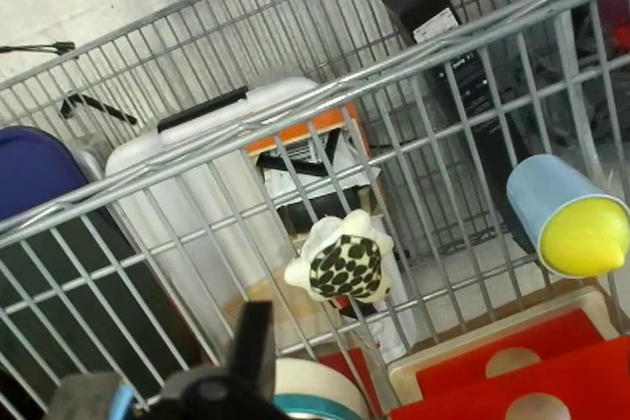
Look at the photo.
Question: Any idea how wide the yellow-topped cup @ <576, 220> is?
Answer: approx. 4.5cm

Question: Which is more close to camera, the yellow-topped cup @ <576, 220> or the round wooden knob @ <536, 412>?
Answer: the round wooden knob

